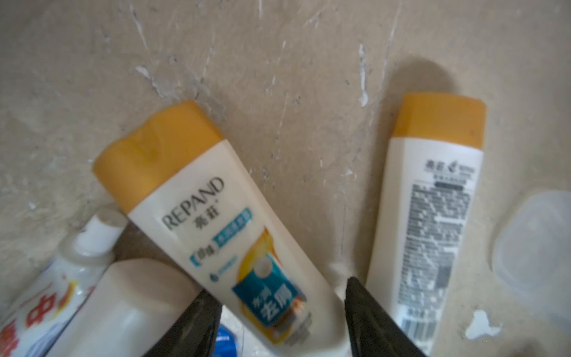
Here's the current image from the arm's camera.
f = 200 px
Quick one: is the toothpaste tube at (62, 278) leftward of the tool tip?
Yes.
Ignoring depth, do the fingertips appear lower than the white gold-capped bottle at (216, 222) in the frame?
Yes.
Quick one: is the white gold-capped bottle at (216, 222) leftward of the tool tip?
Yes.
